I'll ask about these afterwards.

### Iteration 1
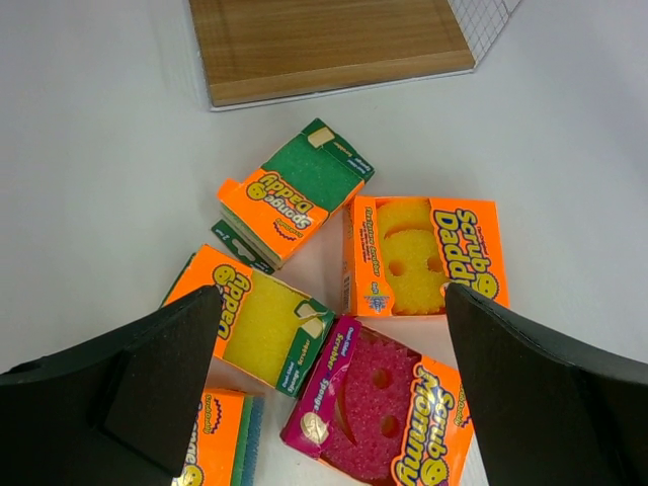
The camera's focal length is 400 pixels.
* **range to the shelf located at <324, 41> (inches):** 16.4
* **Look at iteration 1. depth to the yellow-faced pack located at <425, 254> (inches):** 13.3
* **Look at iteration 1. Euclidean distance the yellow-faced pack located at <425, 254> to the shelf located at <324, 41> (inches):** 9.9

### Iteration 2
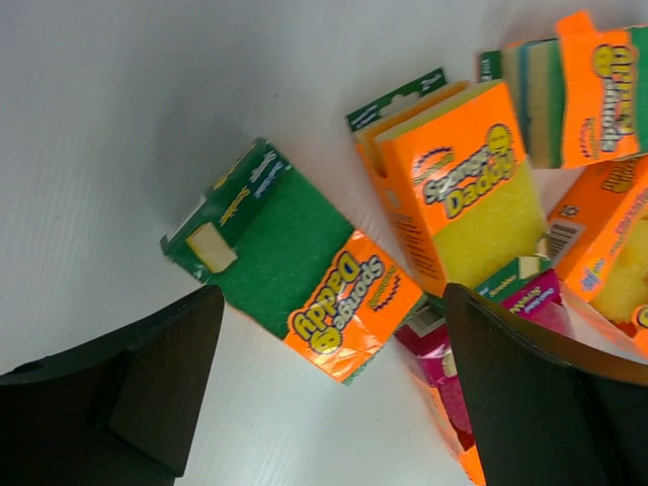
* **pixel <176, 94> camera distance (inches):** 8.0

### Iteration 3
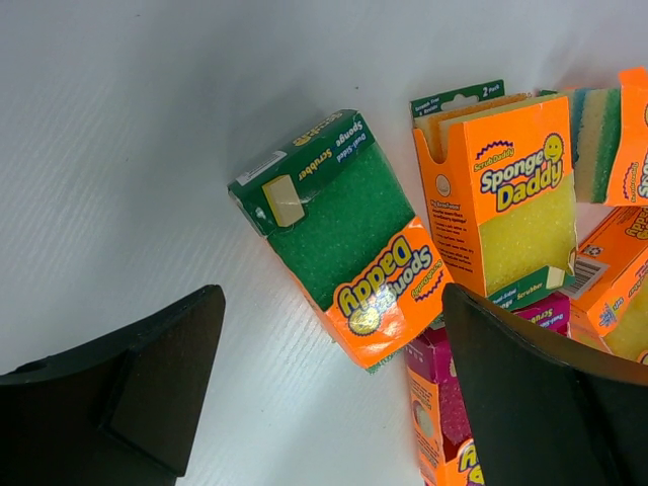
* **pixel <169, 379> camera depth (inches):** 4.0
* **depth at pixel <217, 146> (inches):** 8.4

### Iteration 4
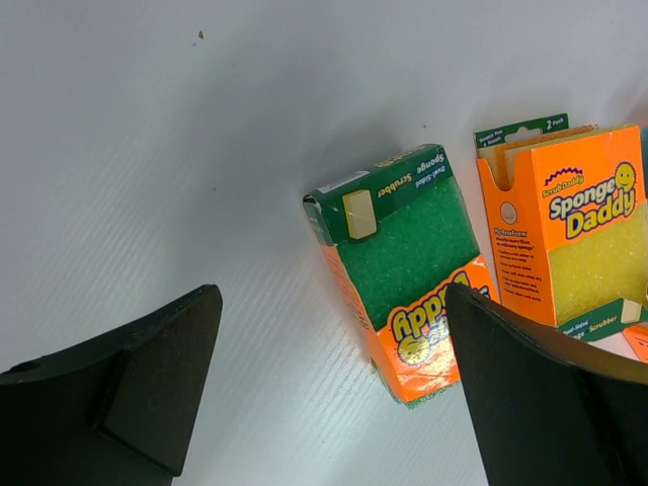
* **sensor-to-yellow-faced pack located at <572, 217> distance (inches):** 8.3
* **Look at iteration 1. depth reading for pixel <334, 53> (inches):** 16.3
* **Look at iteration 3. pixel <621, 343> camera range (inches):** 11.1
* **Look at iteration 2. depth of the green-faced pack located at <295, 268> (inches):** 7.6
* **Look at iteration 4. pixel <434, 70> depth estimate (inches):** 9.3
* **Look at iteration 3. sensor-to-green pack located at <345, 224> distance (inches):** 7.6
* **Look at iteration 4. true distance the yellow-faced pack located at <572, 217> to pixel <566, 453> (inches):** 6.8
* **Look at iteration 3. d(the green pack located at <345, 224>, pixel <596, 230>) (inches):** 8.8
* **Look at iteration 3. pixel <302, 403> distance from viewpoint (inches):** 10.3
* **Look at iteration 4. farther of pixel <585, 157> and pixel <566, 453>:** pixel <585, 157>
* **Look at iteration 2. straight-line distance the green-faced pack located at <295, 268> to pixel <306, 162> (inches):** 2.7
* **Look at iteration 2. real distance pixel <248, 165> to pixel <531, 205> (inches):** 6.3
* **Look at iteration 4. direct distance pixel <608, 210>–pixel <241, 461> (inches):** 10.2
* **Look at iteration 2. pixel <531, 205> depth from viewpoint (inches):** 8.8
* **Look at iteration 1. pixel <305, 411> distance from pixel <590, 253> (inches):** 13.1
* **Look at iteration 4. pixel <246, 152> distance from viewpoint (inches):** 8.7
